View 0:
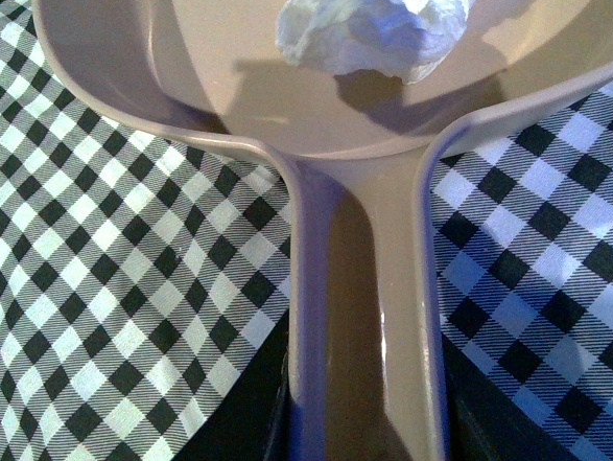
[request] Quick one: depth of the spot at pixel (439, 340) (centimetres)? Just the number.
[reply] 7.4
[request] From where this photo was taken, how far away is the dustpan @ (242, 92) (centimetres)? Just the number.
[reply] 16.7
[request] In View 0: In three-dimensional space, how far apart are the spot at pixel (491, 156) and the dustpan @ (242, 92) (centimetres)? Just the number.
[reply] 9.7
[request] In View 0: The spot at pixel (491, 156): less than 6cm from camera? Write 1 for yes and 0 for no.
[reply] 0
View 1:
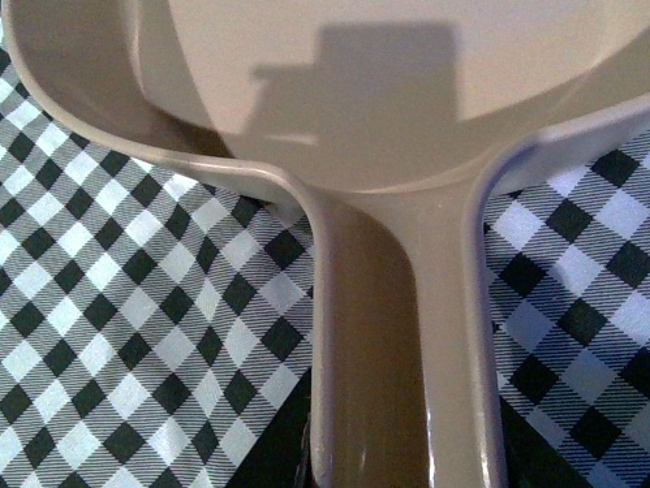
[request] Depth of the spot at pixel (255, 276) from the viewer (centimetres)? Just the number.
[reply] 16.5
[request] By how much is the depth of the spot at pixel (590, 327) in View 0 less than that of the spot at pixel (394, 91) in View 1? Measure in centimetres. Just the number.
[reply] 3.9
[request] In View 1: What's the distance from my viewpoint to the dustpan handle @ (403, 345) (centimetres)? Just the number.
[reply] 9.0
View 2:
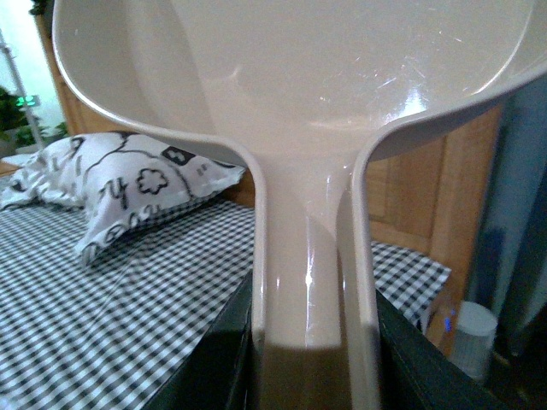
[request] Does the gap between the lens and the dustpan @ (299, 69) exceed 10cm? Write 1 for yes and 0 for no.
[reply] 1
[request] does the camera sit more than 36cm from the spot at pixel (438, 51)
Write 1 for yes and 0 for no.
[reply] 0
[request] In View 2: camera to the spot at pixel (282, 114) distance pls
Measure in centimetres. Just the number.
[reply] 17.3
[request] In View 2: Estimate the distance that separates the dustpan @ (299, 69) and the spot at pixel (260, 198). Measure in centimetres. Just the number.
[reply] 11.0
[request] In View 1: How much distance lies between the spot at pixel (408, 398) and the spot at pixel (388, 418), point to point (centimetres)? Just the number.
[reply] 0.5
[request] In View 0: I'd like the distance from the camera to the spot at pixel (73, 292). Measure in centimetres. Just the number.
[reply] 17.3
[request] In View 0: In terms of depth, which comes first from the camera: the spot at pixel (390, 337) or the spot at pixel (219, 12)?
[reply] spot at pixel (390, 337)
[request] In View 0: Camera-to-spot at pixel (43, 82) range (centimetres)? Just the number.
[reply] 20.9
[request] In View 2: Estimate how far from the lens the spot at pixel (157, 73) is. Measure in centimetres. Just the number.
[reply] 19.0
